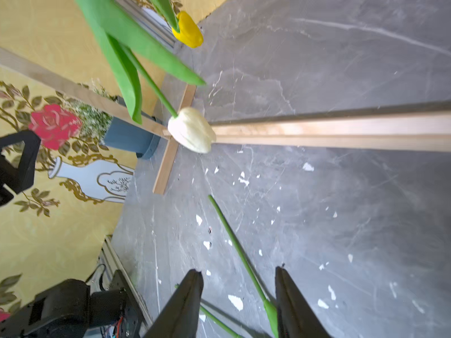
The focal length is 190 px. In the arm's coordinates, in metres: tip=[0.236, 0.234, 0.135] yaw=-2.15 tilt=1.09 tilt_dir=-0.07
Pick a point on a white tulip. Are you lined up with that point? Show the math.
White tulip: at (190, 129)
Spot straight below the gripper: (329, 272)
Offset right in the picture ≈ -0.075 m
Offset up in the picture ≈ 0.128 m
Picture right, in the arm's axes = (cos(yaw), sin(yaw)) = (cos(-2.15), sin(-2.15)) = (-0.547, -0.837)
Picture up, in the arm's axes = (-sin(yaw), cos(yaw)) = (0.837, -0.547)
Move = offset right * picture right + offset up * picture up = -0.075 * (-0.547, -0.837) + 0.128 * (0.837, -0.547) = (0.148, -0.007) m
Target = tip + move = (0.236, 0.234) + (0.148, -0.007) = (0.384, 0.227) m
Distance to move = sqrt(0.148^2 + (-0.007)^2) = 0.148 m
Lined up (within 0.02 m)? 0.148 >= 0.02, so no
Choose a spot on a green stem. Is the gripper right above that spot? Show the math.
Green stem: at (218, 210)
Spot straight below the gripper: (329, 272)
Offset right in the picture ≈ -0.153 m
Offset up in the picture ≈ 0.078 m
Picture right, in the arm's axes = (cos(yaw), sin(yaw)) = (cos(-2.15), sin(-2.15)) = (-0.547, -0.837)
Picture up, in the arm's axes = (-sin(yaw), cos(yaw)) = (0.837, -0.547)
Move = offset right * picture right + offset up * picture up = -0.153 * (-0.547, -0.837) + 0.078 * (0.837, -0.547) = (0.149, 0.085) m
Target = tip + move = (0.236, 0.234) + (0.149, 0.085) = (0.385, 0.319) m
Distance to move = sqrt(0.149^2 + 0.085^2) = 0.172 m
Lined up (within 0.02 m)? 0.172 >= 0.02, so no
